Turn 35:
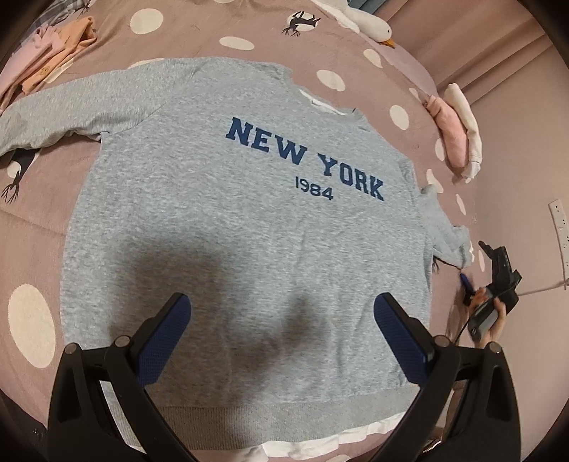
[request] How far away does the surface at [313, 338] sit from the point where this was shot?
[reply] 17.0 centimeters
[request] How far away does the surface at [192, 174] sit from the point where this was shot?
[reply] 17.3 centimeters
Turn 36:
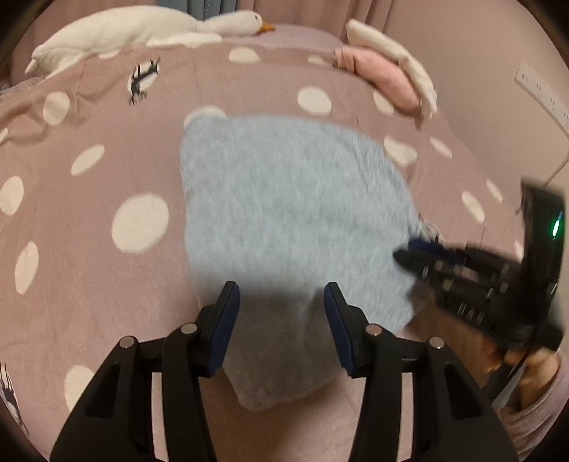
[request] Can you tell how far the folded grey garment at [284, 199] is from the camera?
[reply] 16.1 centimeters
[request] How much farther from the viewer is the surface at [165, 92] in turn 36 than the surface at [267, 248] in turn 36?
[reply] 13.0 centimeters
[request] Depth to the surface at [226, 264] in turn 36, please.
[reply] 13.4 centimeters
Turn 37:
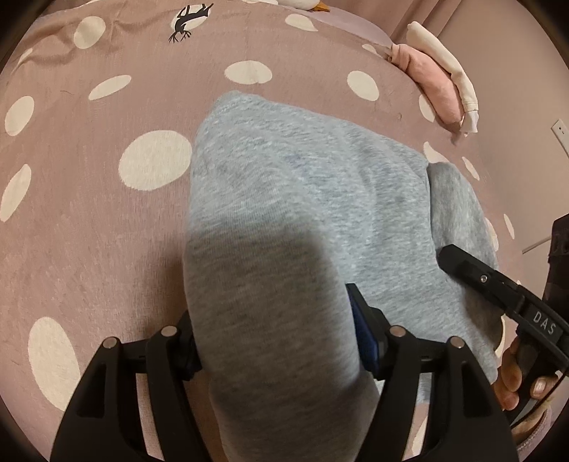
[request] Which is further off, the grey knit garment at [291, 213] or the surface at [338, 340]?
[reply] the grey knit garment at [291, 213]
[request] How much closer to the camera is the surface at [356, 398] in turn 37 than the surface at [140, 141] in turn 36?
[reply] 18.0 centimeters
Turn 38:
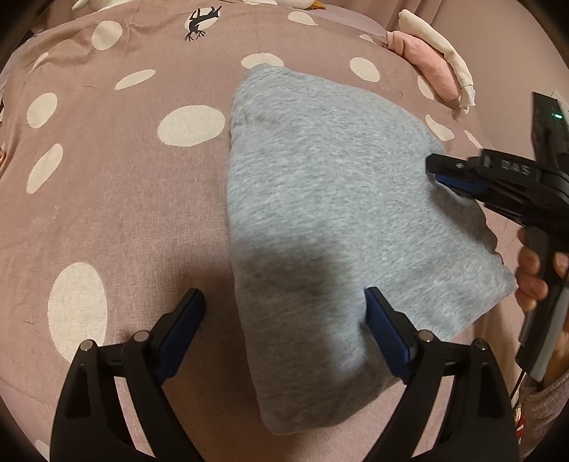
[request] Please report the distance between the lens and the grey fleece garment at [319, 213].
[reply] 10.0 centimeters
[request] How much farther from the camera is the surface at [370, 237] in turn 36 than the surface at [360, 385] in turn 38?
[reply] 9.9 centimeters
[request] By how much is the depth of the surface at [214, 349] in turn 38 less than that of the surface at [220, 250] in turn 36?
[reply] 4.0 centimeters
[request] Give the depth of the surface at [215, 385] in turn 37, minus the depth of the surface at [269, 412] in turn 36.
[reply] -4.6 centimeters
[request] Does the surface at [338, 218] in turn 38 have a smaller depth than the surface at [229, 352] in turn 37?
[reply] no
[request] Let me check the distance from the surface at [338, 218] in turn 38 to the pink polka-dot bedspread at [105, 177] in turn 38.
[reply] 17.7 centimeters
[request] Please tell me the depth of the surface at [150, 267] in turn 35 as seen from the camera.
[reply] 13.4 centimeters
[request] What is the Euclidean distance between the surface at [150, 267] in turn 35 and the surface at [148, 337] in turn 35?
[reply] 8.3 centimeters
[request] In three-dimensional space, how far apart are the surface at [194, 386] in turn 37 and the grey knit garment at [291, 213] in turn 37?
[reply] 10.8 centimeters
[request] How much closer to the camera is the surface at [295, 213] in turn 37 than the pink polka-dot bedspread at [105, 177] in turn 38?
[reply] 3.7 centimeters
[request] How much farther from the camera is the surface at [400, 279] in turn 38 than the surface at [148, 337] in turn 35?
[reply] 5.3 centimeters
